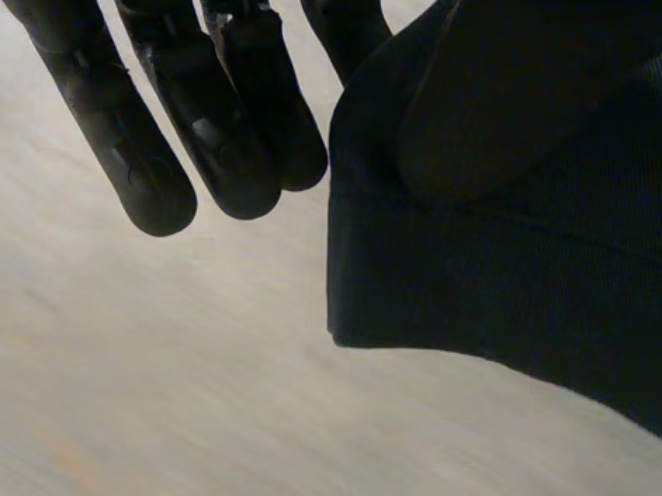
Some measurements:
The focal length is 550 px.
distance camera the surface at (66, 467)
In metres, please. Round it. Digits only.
0.49

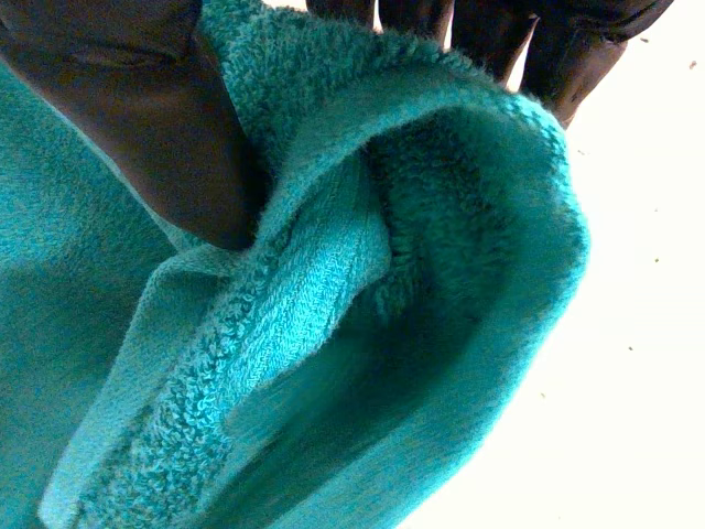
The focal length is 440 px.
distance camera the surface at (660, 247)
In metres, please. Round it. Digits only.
0.58

